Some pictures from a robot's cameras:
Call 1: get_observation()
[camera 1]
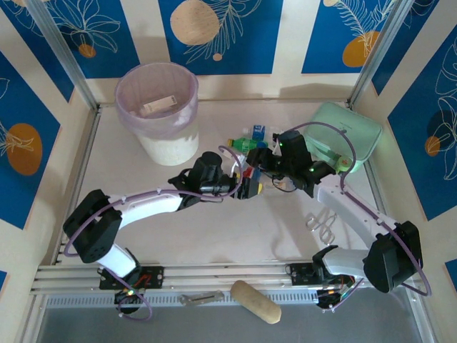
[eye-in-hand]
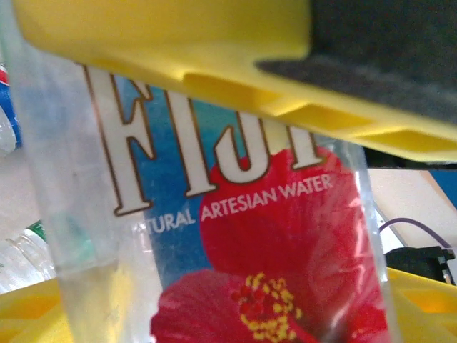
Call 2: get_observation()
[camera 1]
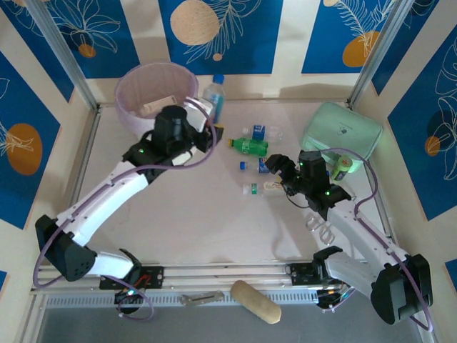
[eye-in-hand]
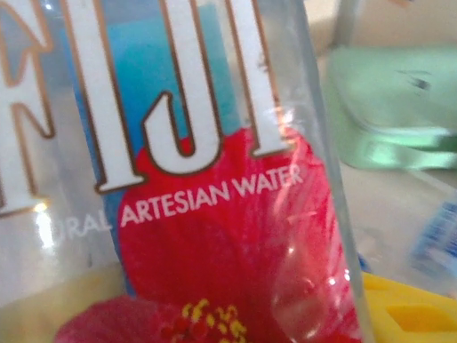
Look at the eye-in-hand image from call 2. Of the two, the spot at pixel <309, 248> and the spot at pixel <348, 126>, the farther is the spot at pixel <348, 126>.
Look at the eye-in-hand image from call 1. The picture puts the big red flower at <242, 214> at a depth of six centimetres.
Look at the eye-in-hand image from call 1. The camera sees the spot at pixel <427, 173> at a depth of fifty-five centimetres.
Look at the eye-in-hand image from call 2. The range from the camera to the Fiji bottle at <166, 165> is six centimetres.
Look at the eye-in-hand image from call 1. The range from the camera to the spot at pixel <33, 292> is seven centimetres.
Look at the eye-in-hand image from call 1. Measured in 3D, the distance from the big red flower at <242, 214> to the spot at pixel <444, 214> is sixty-eight centimetres.
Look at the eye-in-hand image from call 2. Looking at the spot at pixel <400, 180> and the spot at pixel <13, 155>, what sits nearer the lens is the spot at pixel <13, 155>.
